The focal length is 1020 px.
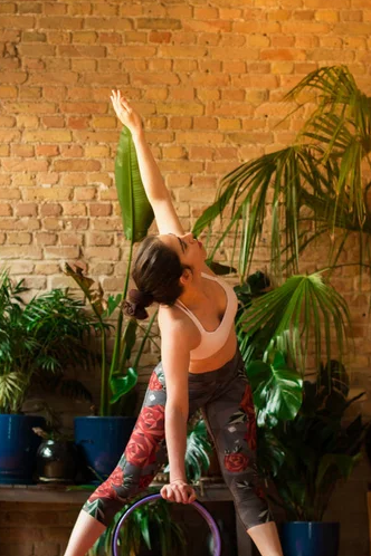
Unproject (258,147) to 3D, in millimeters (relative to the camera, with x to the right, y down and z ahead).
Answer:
(419, -745, 5848)

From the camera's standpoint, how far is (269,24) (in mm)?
5966

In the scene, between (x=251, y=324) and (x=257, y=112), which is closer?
(x=251, y=324)

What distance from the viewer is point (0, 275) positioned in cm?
563

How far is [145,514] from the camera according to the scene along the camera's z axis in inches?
191

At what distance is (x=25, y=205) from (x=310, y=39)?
1.92 metres

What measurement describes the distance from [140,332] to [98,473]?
3.09ft

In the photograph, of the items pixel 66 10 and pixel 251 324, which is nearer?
pixel 251 324

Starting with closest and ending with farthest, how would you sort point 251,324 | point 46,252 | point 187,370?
point 187,370 < point 251,324 < point 46,252

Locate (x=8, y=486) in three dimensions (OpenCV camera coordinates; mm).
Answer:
(-870, 1024, 4986)

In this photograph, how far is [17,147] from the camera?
5.80 meters

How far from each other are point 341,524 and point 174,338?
10.00 ft

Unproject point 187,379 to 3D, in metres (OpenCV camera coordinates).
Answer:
(0.00, 0.28, 2.82)

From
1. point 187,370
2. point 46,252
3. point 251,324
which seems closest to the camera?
point 187,370

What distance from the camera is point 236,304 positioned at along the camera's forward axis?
119 inches

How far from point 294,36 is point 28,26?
154cm

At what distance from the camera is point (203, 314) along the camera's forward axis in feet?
9.60

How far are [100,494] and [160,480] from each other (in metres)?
1.93

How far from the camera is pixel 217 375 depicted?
301cm

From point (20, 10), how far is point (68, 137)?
81cm

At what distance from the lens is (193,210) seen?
5.78 metres

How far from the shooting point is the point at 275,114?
5.88 m
